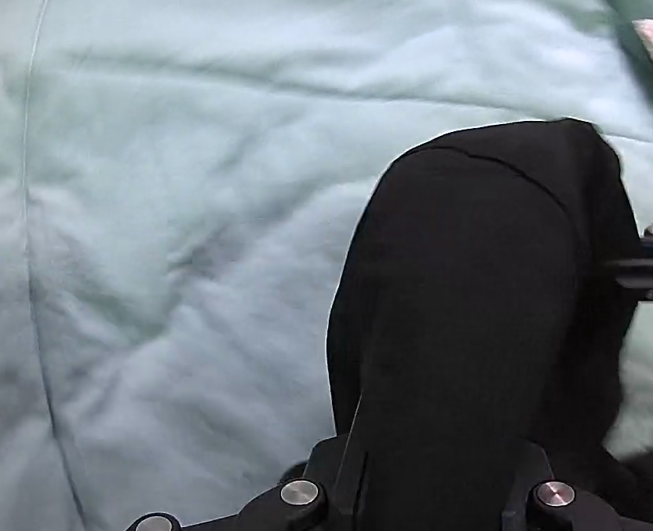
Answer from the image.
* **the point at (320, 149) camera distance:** 28.9 cm.
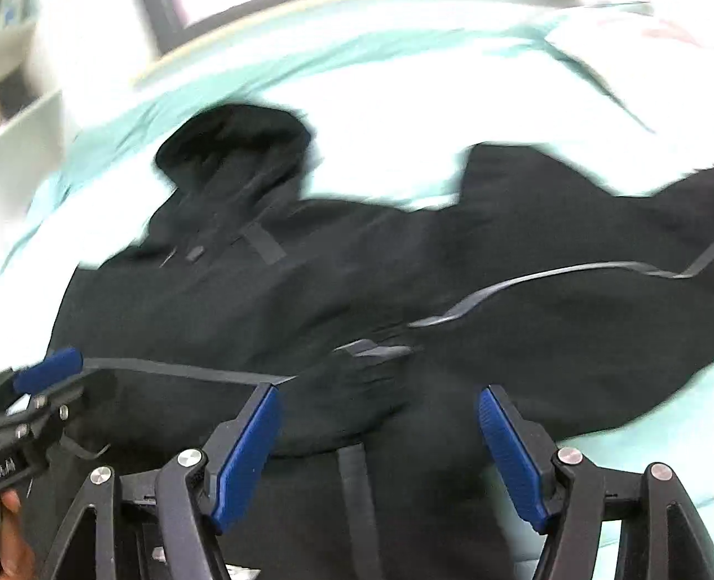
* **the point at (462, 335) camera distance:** 22.9 cm.
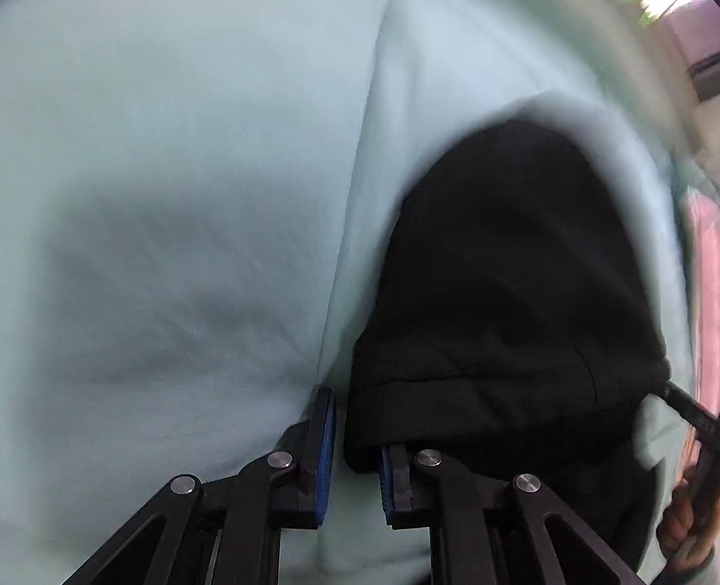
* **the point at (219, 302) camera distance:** 8.4 cm.
